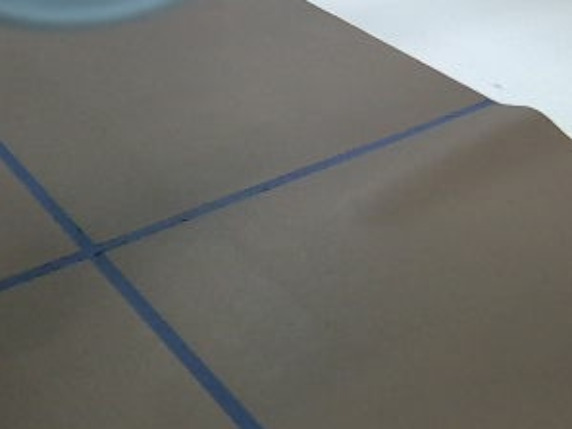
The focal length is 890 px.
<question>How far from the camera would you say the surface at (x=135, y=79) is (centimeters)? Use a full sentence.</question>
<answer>The distance between the lens and the surface at (x=135, y=79) is 82.1 centimeters.</answer>
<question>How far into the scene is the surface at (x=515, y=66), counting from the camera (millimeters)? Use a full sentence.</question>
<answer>From where the picture was taken, the surface at (x=515, y=66) is about 1117 millimeters away.</answer>
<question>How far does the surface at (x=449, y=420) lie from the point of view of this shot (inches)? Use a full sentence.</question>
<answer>The surface at (x=449, y=420) appears at a camera distance of 19.5 inches.</answer>
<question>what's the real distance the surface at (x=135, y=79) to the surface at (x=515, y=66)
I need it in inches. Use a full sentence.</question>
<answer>The distance of the surface at (x=135, y=79) from the surface at (x=515, y=66) is about 20.8 inches.</answer>
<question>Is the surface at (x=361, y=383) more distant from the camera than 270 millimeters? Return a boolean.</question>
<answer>True</answer>
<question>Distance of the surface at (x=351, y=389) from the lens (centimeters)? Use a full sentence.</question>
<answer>The camera sees the surface at (x=351, y=389) at a depth of 51.2 centimeters.</answer>
